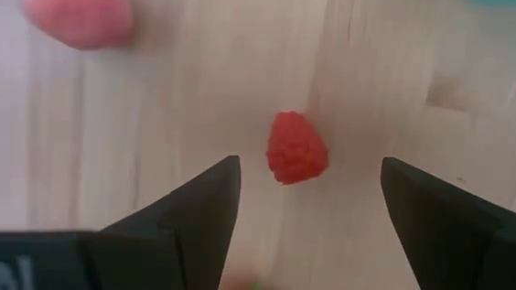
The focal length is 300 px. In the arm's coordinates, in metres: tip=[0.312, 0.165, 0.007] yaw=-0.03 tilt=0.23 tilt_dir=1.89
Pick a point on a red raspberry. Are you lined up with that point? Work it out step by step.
Red raspberry: at (297, 154)
Where the gripper would land: (316, 173)
Gap right in the image ≈ -0.006 m
Gap up in the image ≈ 0.008 m
Image right, in the arm's axes = (cos(yaw), sin(yaw)) = (cos(-0.03), sin(-0.03)) = (1.000, -0.030)
Image up, in the arm's axes = (-sin(yaw), cos(yaw)) = (0.030, 1.000)
Move = gap right * image right + gap up * image up = -0.006 * (1.000, -0.030) + 0.008 * (0.030, 1.000) = (-0.006, 0.008) m
Target = tip + move = (0.312, 0.165) + (-0.006, 0.008) = (0.306, 0.173) m
Distance to move = sqrt((-0.006)^2 + 0.008^2) = 0.010 m
Lined up (within 0.02 m)? 0.010 < 0.02, so yes
